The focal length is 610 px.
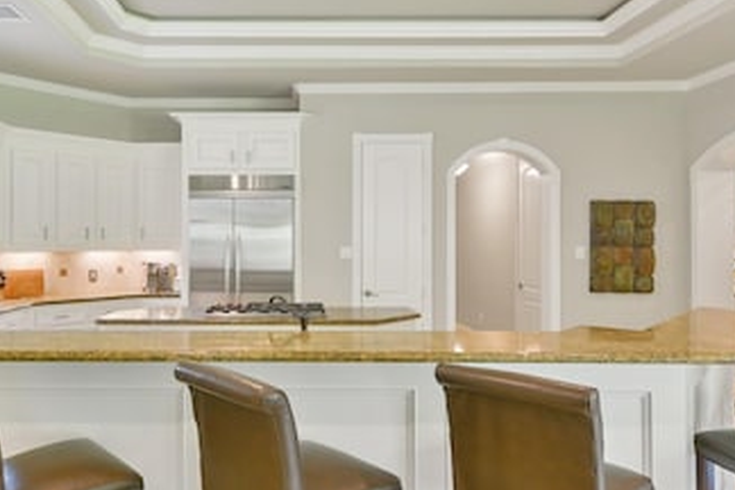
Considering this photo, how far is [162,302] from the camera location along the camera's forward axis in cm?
560

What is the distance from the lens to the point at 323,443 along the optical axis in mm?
2191

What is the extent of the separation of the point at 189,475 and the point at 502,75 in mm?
4384

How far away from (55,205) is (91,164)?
0.53 metres

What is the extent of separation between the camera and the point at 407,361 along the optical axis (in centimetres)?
207

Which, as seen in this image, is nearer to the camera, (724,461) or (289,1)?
(724,461)

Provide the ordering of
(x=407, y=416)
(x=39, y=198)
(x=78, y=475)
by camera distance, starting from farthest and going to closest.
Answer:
(x=39, y=198)
(x=407, y=416)
(x=78, y=475)

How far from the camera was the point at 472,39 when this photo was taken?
478 centimetres

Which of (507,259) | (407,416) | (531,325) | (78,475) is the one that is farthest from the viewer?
(507,259)

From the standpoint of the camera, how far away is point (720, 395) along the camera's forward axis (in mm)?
2850

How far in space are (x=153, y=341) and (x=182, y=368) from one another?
1.70 ft

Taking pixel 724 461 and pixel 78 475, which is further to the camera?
pixel 724 461

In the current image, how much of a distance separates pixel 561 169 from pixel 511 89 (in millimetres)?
857

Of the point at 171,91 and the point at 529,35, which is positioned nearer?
the point at 529,35

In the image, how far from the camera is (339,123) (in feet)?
18.2

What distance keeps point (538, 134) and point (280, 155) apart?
2360 millimetres

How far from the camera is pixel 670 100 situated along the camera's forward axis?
19.1 ft

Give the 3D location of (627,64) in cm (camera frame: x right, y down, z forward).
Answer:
(201, -144, 513)

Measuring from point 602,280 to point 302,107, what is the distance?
313cm

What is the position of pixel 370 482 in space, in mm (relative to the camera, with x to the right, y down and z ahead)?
(-4, 691, 1806)

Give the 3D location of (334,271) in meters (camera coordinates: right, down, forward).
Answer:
(-0.34, 0.23, 5.55)

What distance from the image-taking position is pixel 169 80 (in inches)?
205

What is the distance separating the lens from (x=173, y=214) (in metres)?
5.87
